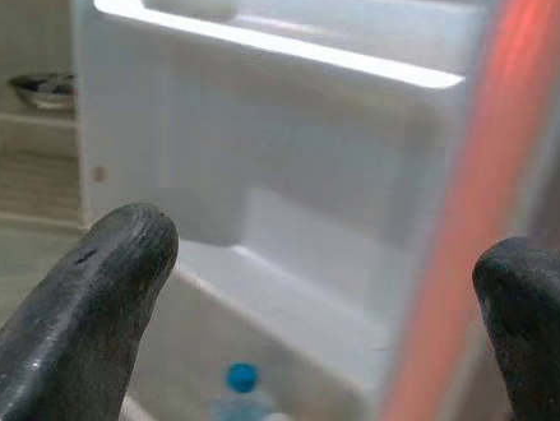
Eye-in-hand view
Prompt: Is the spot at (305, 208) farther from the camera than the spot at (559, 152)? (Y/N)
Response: Y

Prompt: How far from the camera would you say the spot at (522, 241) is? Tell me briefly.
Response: From the lens, the spot at (522, 241) is about 3.7 in away.

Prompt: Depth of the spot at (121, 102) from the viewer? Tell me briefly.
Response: The spot at (121, 102) is at a depth of 18.2 in.

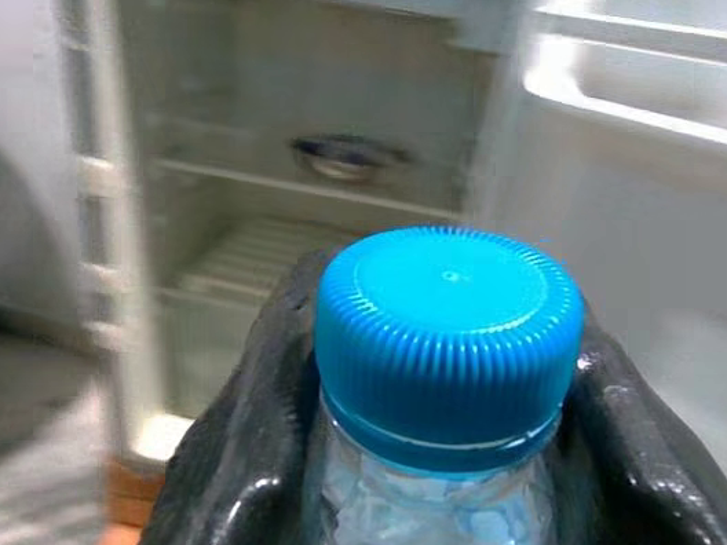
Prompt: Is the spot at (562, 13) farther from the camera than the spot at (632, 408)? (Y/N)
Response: Y

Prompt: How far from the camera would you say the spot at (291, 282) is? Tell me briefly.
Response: From the lens, the spot at (291, 282) is about 3.1 in away.

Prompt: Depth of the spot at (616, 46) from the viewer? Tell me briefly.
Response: The spot at (616, 46) is at a depth of 12.5 in.

